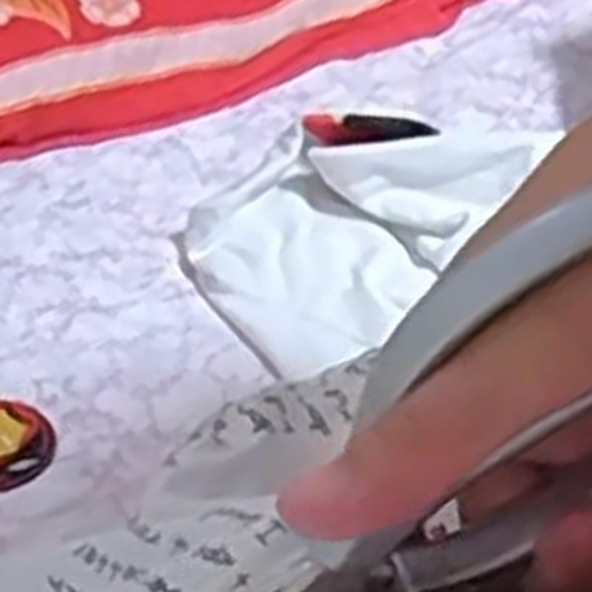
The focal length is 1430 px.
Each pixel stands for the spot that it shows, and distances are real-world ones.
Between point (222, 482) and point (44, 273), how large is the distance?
11.80 inches

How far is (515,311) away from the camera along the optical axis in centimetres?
24.9

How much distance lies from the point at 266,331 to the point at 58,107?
19.2cm

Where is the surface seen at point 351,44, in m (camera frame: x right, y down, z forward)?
(0.033, -0.152, 0.860)

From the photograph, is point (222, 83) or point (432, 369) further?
point (222, 83)

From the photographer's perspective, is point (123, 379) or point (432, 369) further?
point (123, 379)

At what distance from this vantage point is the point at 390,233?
0.691 metres

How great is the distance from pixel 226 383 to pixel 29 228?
5.93 inches

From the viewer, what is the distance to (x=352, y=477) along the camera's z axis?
0.795 feet

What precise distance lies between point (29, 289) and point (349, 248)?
149 millimetres

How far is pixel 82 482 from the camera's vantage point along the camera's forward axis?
21.29 inches

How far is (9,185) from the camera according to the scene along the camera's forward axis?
2.330ft

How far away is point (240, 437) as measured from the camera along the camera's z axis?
1.301 feet

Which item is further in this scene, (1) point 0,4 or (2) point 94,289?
(1) point 0,4

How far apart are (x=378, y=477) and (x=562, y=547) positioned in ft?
0.202

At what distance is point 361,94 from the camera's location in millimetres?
814

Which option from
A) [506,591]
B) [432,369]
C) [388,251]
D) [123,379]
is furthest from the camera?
[388,251]

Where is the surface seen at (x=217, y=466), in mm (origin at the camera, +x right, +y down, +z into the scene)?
(-21, 46, 385)

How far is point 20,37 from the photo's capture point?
0.746m

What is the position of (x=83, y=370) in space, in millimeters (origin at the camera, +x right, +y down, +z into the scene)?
(-88, 31, 599)

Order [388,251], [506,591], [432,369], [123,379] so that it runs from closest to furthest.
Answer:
[432,369]
[506,591]
[123,379]
[388,251]

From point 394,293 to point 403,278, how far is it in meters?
0.011

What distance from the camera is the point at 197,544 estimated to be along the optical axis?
331 mm
